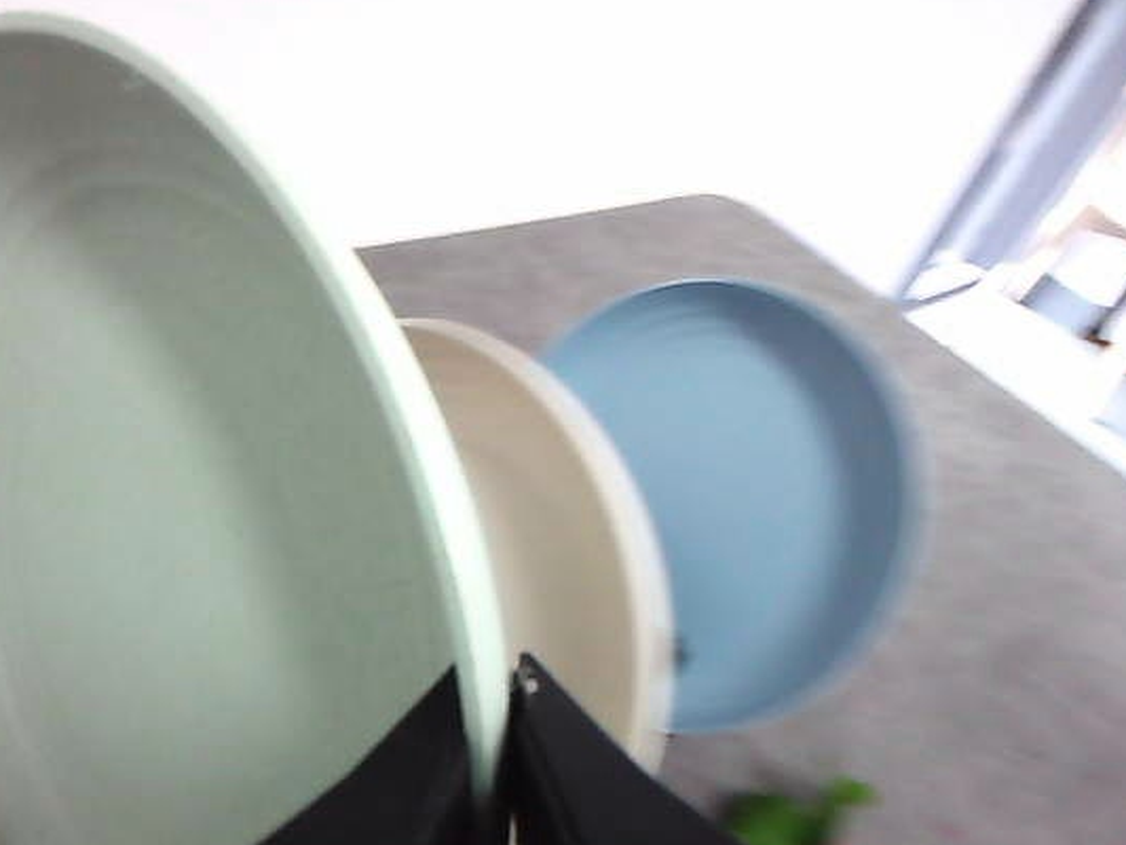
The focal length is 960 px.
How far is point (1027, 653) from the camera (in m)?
0.587
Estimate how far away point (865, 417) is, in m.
0.401
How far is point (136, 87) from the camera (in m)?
0.135
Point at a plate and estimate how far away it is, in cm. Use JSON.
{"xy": [759, 429], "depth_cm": 43.3}
